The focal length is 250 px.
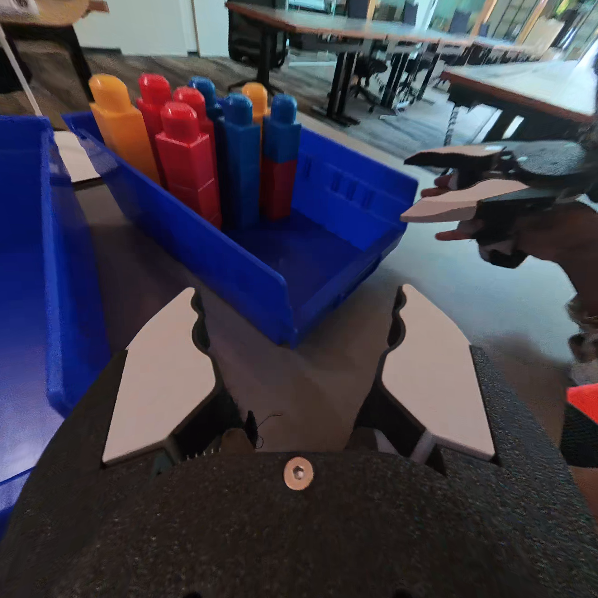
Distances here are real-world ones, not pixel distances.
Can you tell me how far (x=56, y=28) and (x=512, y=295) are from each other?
1815 millimetres

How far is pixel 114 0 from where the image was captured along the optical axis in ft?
9.71

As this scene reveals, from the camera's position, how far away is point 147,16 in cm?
322.0

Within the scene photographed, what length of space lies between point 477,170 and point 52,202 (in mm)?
360

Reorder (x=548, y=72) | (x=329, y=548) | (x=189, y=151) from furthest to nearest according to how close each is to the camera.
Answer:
(x=548, y=72), (x=189, y=151), (x=329, y=548)

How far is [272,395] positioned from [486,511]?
0.17 m

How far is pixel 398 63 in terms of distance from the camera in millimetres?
3108

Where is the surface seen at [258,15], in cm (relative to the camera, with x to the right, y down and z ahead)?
(-27.7, -195.1, 172.4)

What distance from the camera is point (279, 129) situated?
0.861 feet

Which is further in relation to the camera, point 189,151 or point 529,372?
point 529,372

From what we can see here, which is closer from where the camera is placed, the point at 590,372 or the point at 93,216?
the point at 590,372

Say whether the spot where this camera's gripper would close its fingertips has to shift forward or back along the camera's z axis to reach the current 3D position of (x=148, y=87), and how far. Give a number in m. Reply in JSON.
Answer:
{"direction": "forward", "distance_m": 0.087}

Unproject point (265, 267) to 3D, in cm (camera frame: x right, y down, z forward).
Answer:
(-2.0, -1.9, 15.0)

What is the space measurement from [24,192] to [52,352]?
258mm

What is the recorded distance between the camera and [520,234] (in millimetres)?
247

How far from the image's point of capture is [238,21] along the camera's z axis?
2322mm

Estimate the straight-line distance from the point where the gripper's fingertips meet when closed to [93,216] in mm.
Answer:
305

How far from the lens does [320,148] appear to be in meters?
0.30

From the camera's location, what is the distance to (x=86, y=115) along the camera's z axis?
240 mm

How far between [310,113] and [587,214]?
3.42 meters

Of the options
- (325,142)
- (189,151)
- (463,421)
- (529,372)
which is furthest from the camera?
(325,142)

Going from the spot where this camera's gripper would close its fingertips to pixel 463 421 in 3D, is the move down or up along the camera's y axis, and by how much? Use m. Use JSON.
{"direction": "down", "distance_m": 0.039}

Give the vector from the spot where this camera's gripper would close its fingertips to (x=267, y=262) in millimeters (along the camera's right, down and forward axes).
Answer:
(-37, -34, 149)

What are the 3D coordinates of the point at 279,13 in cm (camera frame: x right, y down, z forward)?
(-15.2, -220.2, 193.3)

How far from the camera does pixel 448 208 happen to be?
20.2 cm

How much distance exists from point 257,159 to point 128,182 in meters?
0.13

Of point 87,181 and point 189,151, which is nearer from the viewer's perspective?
point 189,151
